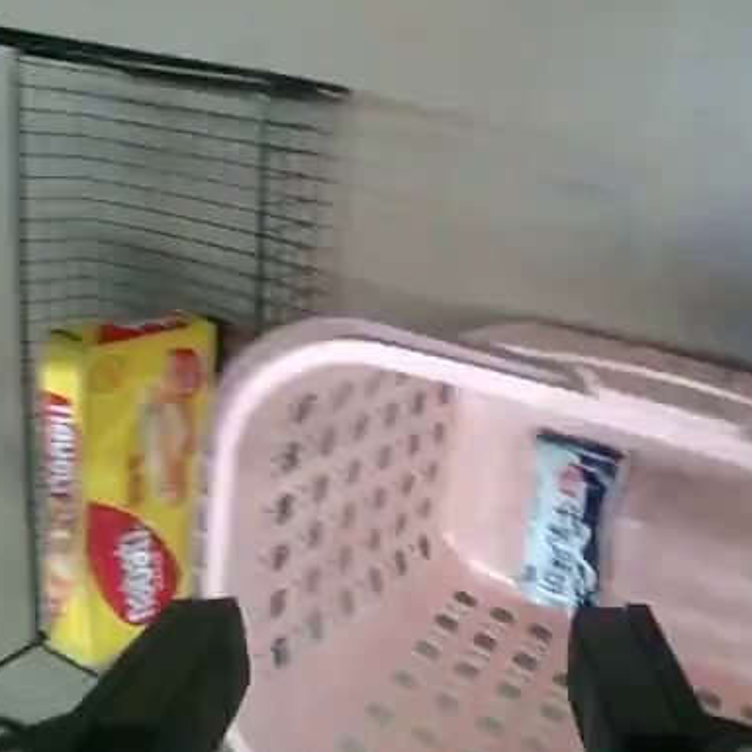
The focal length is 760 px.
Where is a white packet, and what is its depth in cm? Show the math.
Pixel: (566, 519)
Edge pixels: (548, 605), (580, 441)
Span in pixels = √((580 - 548)² + (605 - 441)²) = 167 px
True span ≈ 8.8 cm
Depth = focal length · true span / span in pixels = 760 · 8.8 / 167 = 40.0 cm
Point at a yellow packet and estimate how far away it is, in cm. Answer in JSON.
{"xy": [124, 480], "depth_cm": 43.3}
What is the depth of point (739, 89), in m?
0.327
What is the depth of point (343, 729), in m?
0.319
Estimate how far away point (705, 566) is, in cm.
37.7
